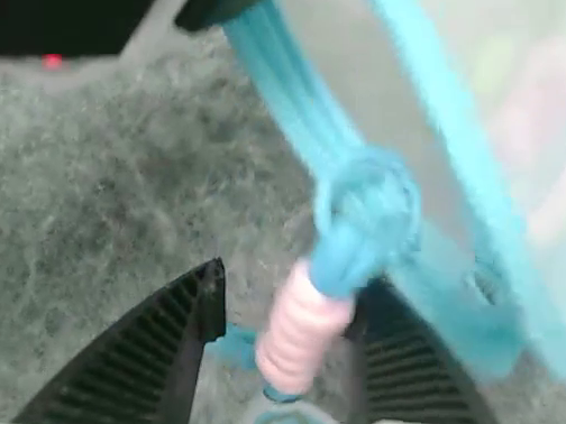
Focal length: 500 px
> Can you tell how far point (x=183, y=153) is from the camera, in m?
0.189
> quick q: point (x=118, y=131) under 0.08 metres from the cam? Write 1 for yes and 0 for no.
0
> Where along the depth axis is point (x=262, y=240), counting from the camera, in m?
0.190
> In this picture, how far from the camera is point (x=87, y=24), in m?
0.071
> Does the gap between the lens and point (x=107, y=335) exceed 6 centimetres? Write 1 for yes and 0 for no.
1
